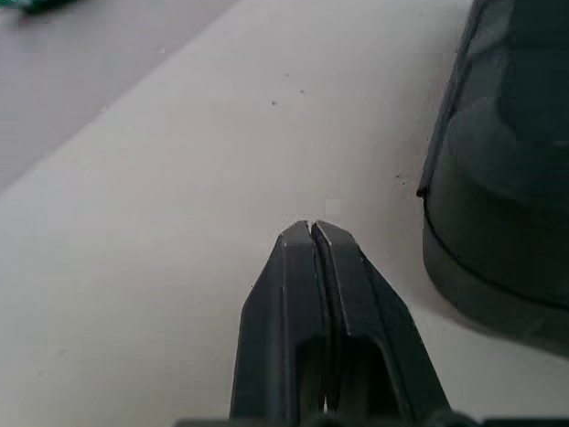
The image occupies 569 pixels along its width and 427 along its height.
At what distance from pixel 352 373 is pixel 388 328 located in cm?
1.0

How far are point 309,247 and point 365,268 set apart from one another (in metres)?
0.012

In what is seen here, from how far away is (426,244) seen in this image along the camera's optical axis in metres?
0.120

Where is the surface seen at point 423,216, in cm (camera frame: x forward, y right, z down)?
(12.5, 4.8, 0.1)

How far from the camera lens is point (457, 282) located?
110 millimetres

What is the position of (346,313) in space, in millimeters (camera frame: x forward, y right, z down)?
(62, 11, 17)

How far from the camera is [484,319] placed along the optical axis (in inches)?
4.36

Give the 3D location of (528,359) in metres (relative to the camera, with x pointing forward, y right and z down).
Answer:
(0.104, 0.071, 0.043)

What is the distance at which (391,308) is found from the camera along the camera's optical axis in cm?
6.5

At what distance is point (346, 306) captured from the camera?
2.47 inches

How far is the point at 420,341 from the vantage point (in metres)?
0.061

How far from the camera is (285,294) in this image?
0.210 ft

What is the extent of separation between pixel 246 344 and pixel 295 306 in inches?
0.41

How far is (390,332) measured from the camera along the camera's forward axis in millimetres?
61

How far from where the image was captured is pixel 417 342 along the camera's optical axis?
0.061 metres
